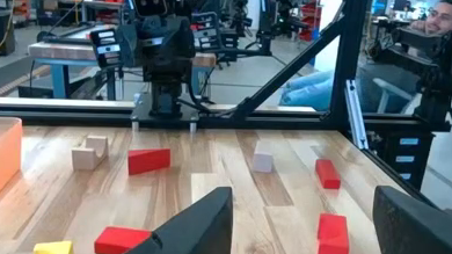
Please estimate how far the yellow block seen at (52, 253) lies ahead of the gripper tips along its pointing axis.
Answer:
172 mm
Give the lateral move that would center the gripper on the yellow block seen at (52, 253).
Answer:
203 mm left
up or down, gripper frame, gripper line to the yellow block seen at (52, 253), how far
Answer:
146 mm down
